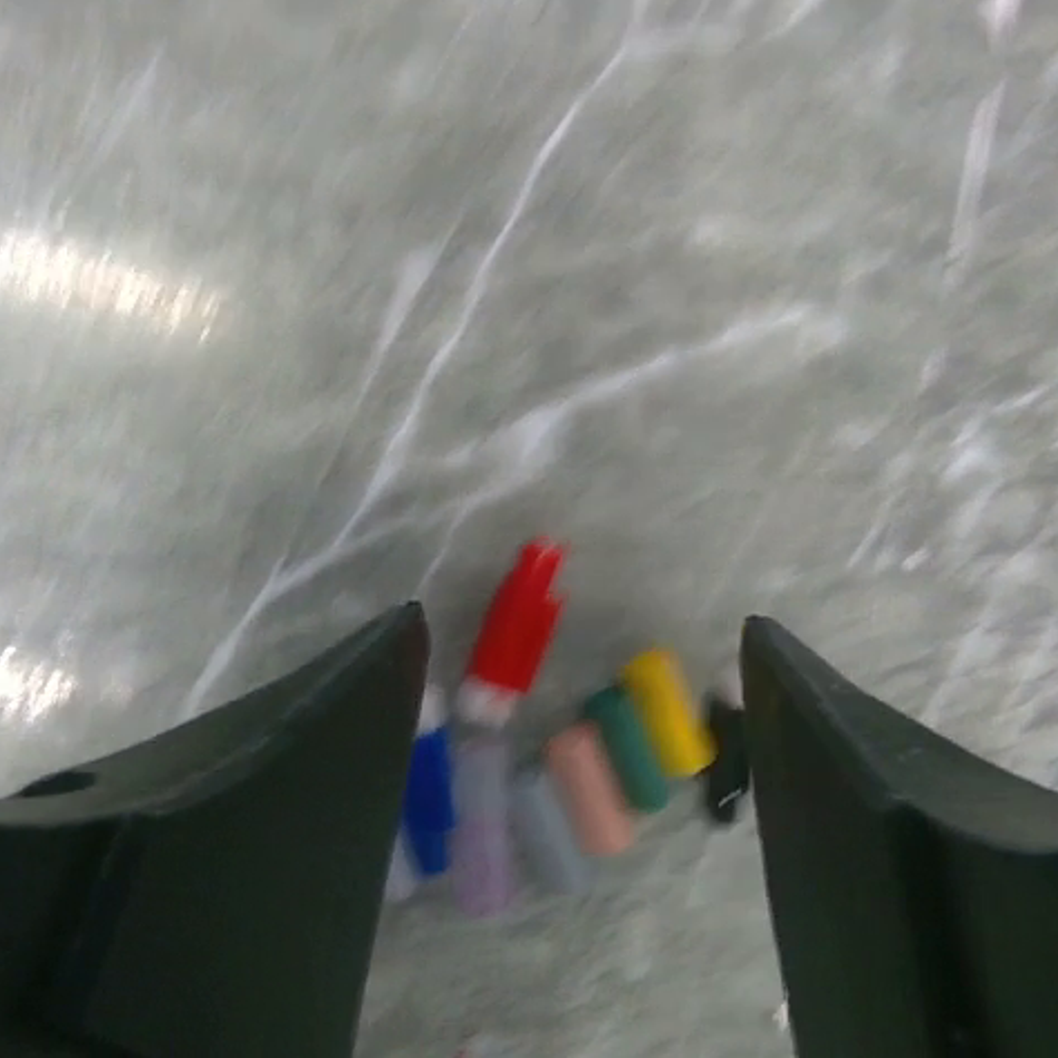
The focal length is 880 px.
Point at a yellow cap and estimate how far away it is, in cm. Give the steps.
Pixel: (652, 677)
Edge pixels: (642, 655), (695, 773)
Size in the image = √((695 − 642)² + (773 − 655)²) = 129 px
True size ≈ 3.2 cm
Distance = focal length × true size ÷ size in the image = 880 × 3.2 ÷ 129 = 21.8 cm
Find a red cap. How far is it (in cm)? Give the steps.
Pixel: (523, 612)
Edge pixels: (496, 685), (550, 541)
Size in the image = √((550 − 496)² + (685 − 541)²) = 154 px
True size ≈ 3.4 cm
Distance = focal length × true size ÷ size in the image = 880 × 3.4 ÷ 154 = 19.4 cm
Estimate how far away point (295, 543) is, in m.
0.18
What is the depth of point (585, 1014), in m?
0.22
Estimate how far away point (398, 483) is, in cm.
18.9
